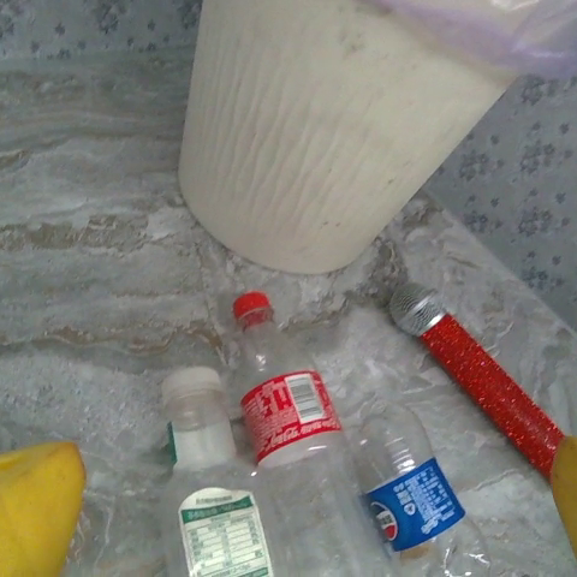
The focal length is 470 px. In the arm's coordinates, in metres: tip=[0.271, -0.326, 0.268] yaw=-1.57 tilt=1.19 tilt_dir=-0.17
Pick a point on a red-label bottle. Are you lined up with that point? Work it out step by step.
Red-label bottle: at (285, 410)
Going straight down, the gripper lands: below the image
Offset right in the image ≈ 0.057 m
Offset up in the image ≈ 0.107 m
Image right, in the arm's axes = (cos(yaw), sin(yaw)) = (cos(-1.57), sin(-1.57)) = (0.001, -1.000)
Image up, in the arm's axes = (-sin(yaw), cos(yaw)) = (1.000, 0.001)
Move = offset right × image right + offset up × image up = 0.057 × (0.001, -1.000) + 0.107 × (1.000, 0.001) = (0.107, -0.057) m
Goal = tip + move = (0.271, -0.326) + (0.107, -0.057) = (0.378, -0.383) m
Length of the move = √(0.107² + (-0.057)²) = 0.121 m
Lined up (within 0.02 m)? 0.121 ≥ 0.02, so no
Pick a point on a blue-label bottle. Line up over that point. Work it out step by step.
Blue-label bottle: at (411, 506)
Going straight down, the gripper lands: below the image
Offset right in the image ≈ 0.150 m
Offset up in the image ≈ 0.059 m
Image right, in the arm's axes = (cos(yaw), sin(yaw)) = (cos(-1.57), sin(-1.57)) = (0.001, -1.000)
Image up, in the arm's axes = (-sin(yaw), cos(yaw)) = (1.000, 0.001)
Move = offset right × image right + offset up × image up = 0.150 × (0.001, -1.000) + 0.059 × (1.000, 0.001) = (0.059, -0.150) m
Goal = tip + move = (0.271, -0.326) + (0.059, -0.150) = (0.330, -0.476) m
Length of the move = √(0.059² + (-0.150)²) = 0.161 m
Lined up to begin with (within 0.02 m)? 0.161 ≥ 0.02, so no
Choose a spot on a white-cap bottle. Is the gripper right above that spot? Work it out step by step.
White-cap bottle: at (197, 415)
Going straight down, the gripper lands: below the image
Offset right in the image ≈ 0.004 m
Offset up in the image ≈ 0.100 m
Image right, in the arm's axes = (cos(yaw), sin(yaw)) = (cos(-1.57), sin(-1.57)) = (0.001, -1.000)
Image up, in the arm's axes = (-sin(yaw), cos(yaw)) = (1.000, 0.001)
Move = offset right × image right + offset up × image up = 0.004 × (0.001, -1.000) + 0.100 × (1.000, 0.001) = (0.100, -0.004) m
Goal = tip + move = (0.271, -0.326) + (0.100, -0.004) = (0.371, -0.330) m
Length of the move = √(0.100² + (-0.004)²) = 0.100 m
Lined up (within 0.02 m)? 0.100 ≥ 0.02, so no
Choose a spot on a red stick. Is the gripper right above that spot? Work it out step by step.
Red stick: at (477, 374)
Going straight down, the gripper lands: below the image
Offset right in the image ≈ 0.249 m
Offset up in the image ≈ 0.189 m
Image right, in the arm's axes = (cos(yaw), sin(yaw)) = (cos(-1.57), sin(-1.57)) = (0.001, -1.000)
Image up, in the arm's axes = (-sin(yaw), cos(yaw)) = (1.000, 0.001)
Move = offset right × image right + offset up × image up = 0.249 × (0.001, -1.000) + 0.189 × (1.000, 0.001) = (0.189, -0.249) m
Goal = tip + move = (0.271, -0.326) + (0.189, -0.249) = (0.460, -0.575) m
Length of the move = √(0.189² + (-0.249)²) = 0.313 m
Lined up (within 0.02 m)? 0.313 ≥ 0.02, so no
